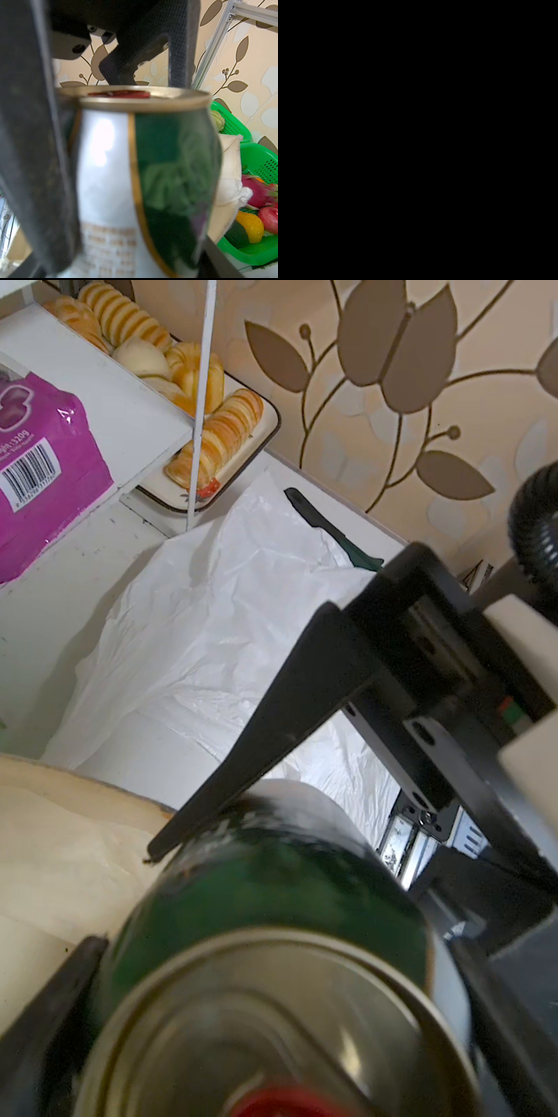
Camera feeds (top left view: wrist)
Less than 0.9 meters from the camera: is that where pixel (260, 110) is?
yep
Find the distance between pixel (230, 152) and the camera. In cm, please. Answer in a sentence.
Relative to the camera, pixel (230, 152) sits at a depth of 25.5 centimeters.
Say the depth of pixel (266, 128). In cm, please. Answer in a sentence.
Measured from the camera, pixel (266, 128) is 59.7 centimeters away.
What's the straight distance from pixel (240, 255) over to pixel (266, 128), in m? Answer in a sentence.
A string stretched from pixel (240, 255) to pixel (266, 128) would measure 0.438 meters.
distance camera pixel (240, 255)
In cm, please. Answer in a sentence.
Pixel (240, 255) is at a depth of 33.6 centimeters.
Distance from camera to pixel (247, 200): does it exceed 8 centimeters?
yep
